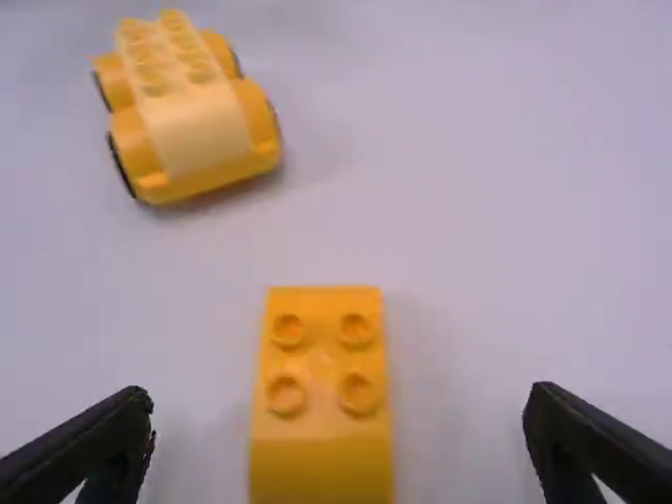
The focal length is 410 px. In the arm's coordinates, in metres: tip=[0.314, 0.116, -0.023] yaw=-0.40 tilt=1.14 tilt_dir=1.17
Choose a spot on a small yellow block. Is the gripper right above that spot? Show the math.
Small yellow block: at (321, 369)
Spot straight below the gripper: (340, 407)
Error right in the picture: about -0.004 m
Error up in the picture: about 0.007 m
Picture right, in the arm's axes = (cos(yaw), sin(yaw)) = (cos(-0.40), sin(-0.40)) = (0.921, -0.389)
Picture up, in the arm's axes = (-sin(yaw), cos(yaw)) = (0.389, 0.921)
Move = error right * picture right + error up * picture up = -0.004 * (0.921, -0.389) + 0.007 * (0.389, 0.921) = (-0.001, 0.008) m
Goal = tip + move = (0.314, 0.116) + (-0.001, 0.008) = (0.313, 0.124) m
Distance to move = sqrt((-0.001)^2 + 0.008^2) = 0.008 m
Lined up (within 0.02 m)? 0.008 < 0.02, so yes
